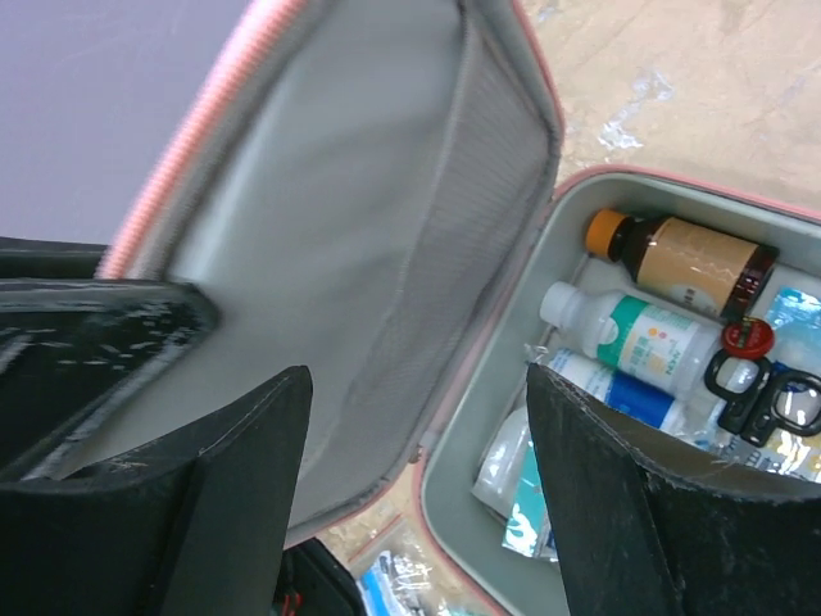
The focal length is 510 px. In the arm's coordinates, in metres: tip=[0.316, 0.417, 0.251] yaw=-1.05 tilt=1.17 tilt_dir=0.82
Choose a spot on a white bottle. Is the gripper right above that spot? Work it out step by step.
White bottle: at (639, 339)
Spot straight below the gripper: (618, 399)
Offset right in the image ≈ 0.026 m
Offset up in the image ≈ 0.031 m
Image right, in the arm's axes = (cos(yaw), sin(yaw)) = (cos(-1.05), sin(-1.05)) = (0.498, -0.867)
Image up, in the arm's axes = (-sin(yaw), cos(yaw)) = (0.867, 0.498)
Move = offset right * image right + offset up * image up = 0.026 * (0.498, -0.867) + 0.031 * (0.867, 0.498) = (0.040, -0.007) m
Goal = tip + move = (0.316, 0.417) + (0.040, -0.007) = (0.356, 0.410) m
Length of the move = sqrt(0.040^2 + (-0.007)^2) = 0.041 m
Lined up (within 0.02 m)? 0.041 >= 0.02, so no
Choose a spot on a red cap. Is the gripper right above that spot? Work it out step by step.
Red cap: at (748, 339)
Spot straight below the gripper: (618, 399)
Offset right in the image ≈ 0.078 m
Offset up in the image ≈ 0.030 m
Image right, in the arm's axes = (cos(yaw), sin(yaw)) = (cos(-1.05), sin(-1.05)) = (0.498, -0.867)
Image up, in the arm's axes = (-sin(yaw), cos(yaw)) = (0.867, 0.498)
Move = offset right * image right + offset up * image up = 0.078 * (0.498, -0.867) + 0.030 * (0.867, 0.498) = (0.065, -0.053) m
Goal = tip + move = (0.316, 0.417) + (0.065, -0.053) = (0.381, 0.364) m
Length of the move = sqrt(0.065^2 + (-0.053)^2) = 0.084 m
Lined up (within 0.02 m)? 0.084 >= 0.02, so no
